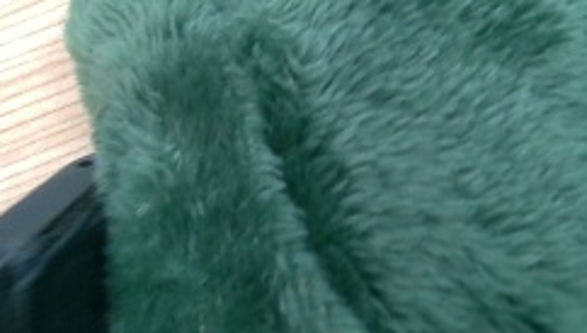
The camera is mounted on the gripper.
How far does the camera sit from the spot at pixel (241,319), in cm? 4.8 cm.
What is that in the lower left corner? It's a smooth, dark part that looks like the gripper's own finger.
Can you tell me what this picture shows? It's a blurry close-up of soft, furry green material with a fold in it, lying on a light wood-grain surface, with a black part poking in at the edge.
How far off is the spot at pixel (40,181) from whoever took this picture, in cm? 11.4 cm.
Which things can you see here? A fuzzy green fabric, a pale wood-grain surface and a black piece that is probably part of the gripper.
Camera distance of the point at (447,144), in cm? 5.0 cm.
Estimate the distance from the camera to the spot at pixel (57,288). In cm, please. 6.7 cm.
